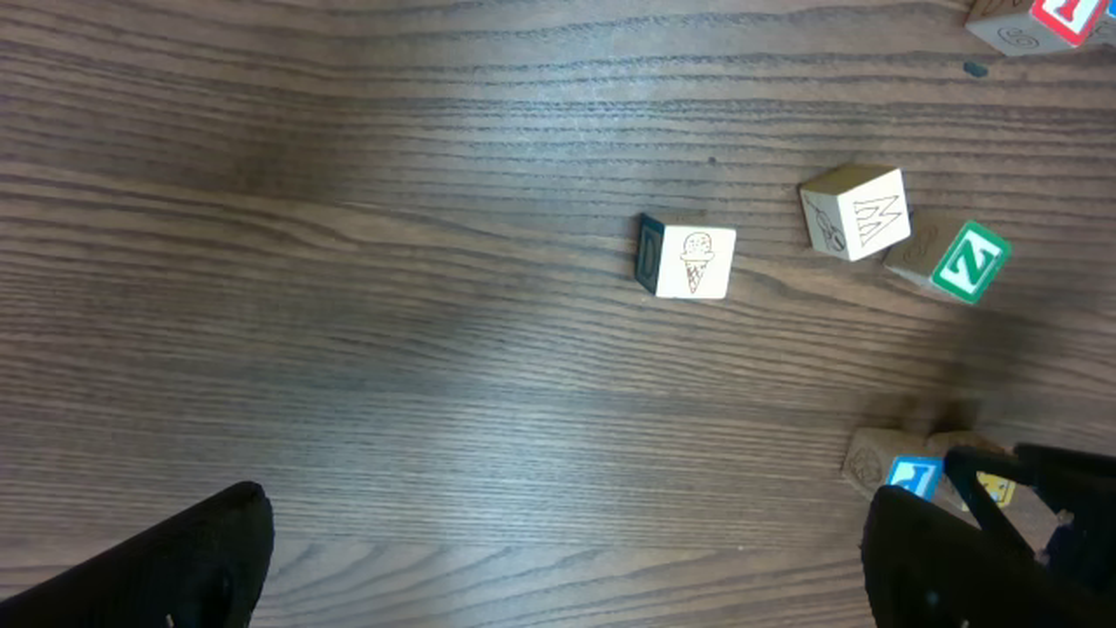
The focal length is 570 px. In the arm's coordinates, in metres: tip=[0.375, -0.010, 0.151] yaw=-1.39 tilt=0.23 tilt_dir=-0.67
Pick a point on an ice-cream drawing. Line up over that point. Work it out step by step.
Ice-cream drawing: pixel (700, 253)
Going straight down, the gripper lands at: (492, 284)
Gap right in the picture ≈ 0.081 m
Gap up in the picture ≈ 0.018 m
Picture right, in the arm's axes = (cos(yaw), sin(yaw)) = (cos(-1.39), sin(-1.39)) = (0.180, -0.984)
Picture up, in the arm's axes = (-sin(yaw), cos(yaw)) = (0.984, 0.180)
Move = gap right × picture right + gap up × picture up = 0.081 × (0.180, -0.984) + 0.018 × (0.984, 0.180) = (0.032, -0.076) m
Target = tip + move = (0.375, -0.010) + (0.032, -0.076) = (0.407, -0.086) m
Length of the move = √(0.032² + (-0.076)²) = 0.082 m
Lined up already (within 0.02 m)? 0.082 ≥ 0.02, so no
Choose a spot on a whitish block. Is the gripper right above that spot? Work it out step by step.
Whitish block: pixel (855, 199)
Going straight down, the gripper lands at: (492, 284)
Gap right in the picture ≈ 0.145 m
Gap up in the picture ≈ 0.039 m
Picture right, in the arm's axes = (cos(yaw), sin(yaw)) = (cos(-1.39), sin(-1.39)) = (0.180, -0.984)
Picture up, in the arm's axes = (-sin(yaw), cos(yaw)) = (0.984, 0.180)
Move = gap right × picture right + gap up × picture up = 0.145 × (0.180, -0.984) + 0.039 × (0.984, 0.180) = (0.064, -0.136) m
Target = tip + move = (0.375, -0.010) + (0.064, -0.136) = (0.439, -0.146) m
Length of the move = √(0.064² + (-0.136)²) = 0.150 m
Lined up (within 0.02 m)? 0.150 ≥ 0.02, so no
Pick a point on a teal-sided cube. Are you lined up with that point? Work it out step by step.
Teal-sided cube: pixel (951, 259)
Going straight down, the gripper lands at: (492, 284)
Gap right in the picture ≈ 0.198 m
Gap up in the picture ≈ 0.013 m
Picture right, in the arm's axes = (cos(yaw), sin(yaw)) = (cos(-1.39), sin(-1.39)) = (0.180, -0.984)
Picture up, in the arm's axes = (-sin(yaw), cos(yaw)) = (0.984, 0.180)
Move = gap right × picture right + gap up × picture up = 0.198 × (0.180, -0.984) + 0.013 × (0.984, 0.180) = (0.048, -0.192) m
Target = tip + move = (0.375, -0.010) + (0.048, -0.192) = (0.423, -0.202) m
Length of the move = √(0.048² + (-0.192)²) = 0.198 m
Lined up (within 0.02 m)? 0.198 ≥ 0.02, so no
